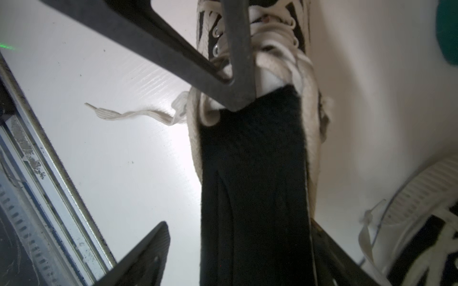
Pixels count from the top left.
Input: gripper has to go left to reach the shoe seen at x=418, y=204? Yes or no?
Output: no
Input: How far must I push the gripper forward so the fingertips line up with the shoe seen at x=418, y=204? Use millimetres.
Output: Roughly 37 mm ahead of the tips.
